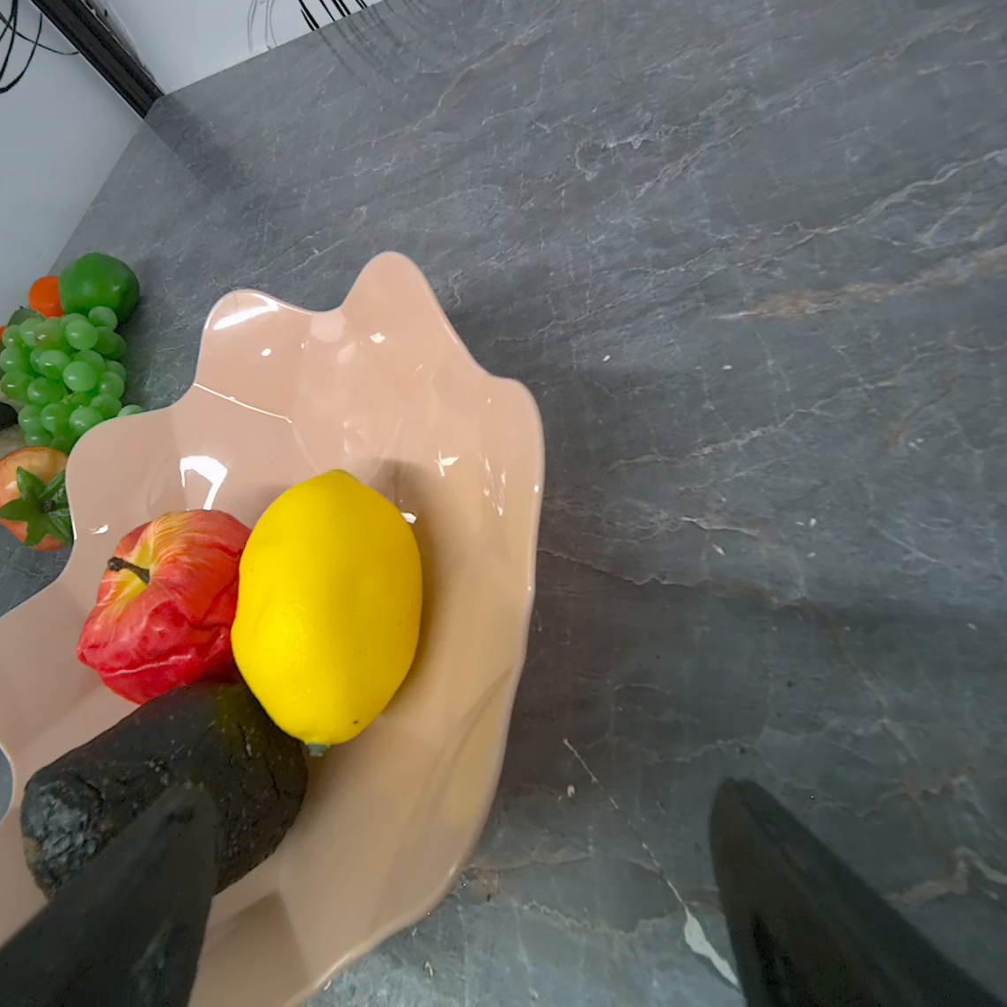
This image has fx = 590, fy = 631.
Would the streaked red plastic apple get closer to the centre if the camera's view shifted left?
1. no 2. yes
2
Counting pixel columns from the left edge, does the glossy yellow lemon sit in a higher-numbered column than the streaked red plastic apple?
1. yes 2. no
1
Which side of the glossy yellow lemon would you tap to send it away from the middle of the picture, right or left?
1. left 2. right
2
